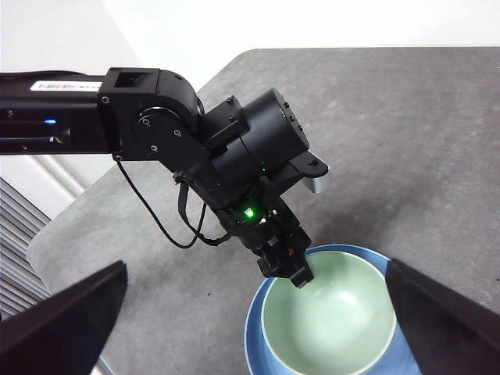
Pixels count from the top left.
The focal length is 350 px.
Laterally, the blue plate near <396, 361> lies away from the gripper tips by 14.0 cm right.
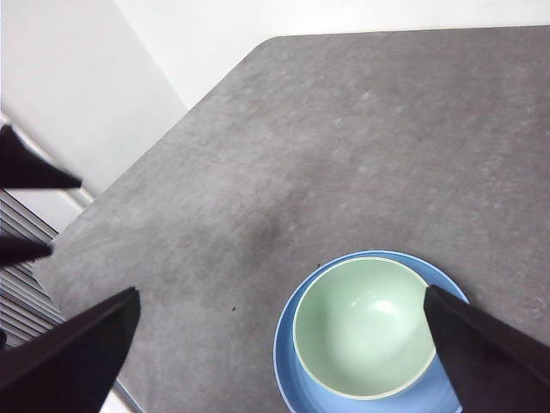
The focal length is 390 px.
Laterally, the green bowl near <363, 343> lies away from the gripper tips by 8.3 cm right.
